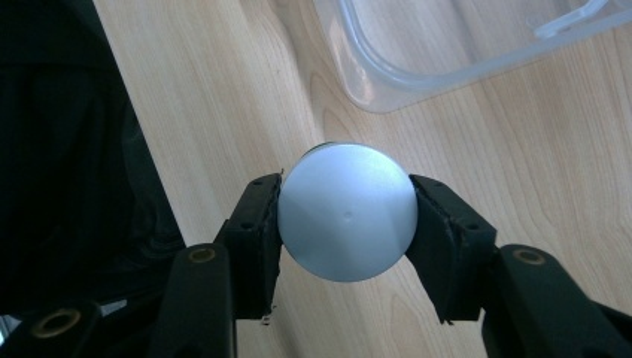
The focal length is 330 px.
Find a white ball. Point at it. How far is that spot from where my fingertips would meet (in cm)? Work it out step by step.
Where the fingertips would meet: pixel (341, 197), depth ≈ 11.2 cm
White ball: pixel (346, 211), depth ≈ 8.7 cm
Ahead = object depth - fingertip depth = 8.7 - 11.2 = -2.5 cm
Right of the fingertips ≈ -0.1 cm
Down from the fingertips ≈ 0.2 cm
Distance = √(ahead² + right² + down²) = √((-2.5)² + (-0.1)² + 0.2²) = 2.5 cm
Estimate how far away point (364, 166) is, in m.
0.087
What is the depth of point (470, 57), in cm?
23.9
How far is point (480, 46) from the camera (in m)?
0.238
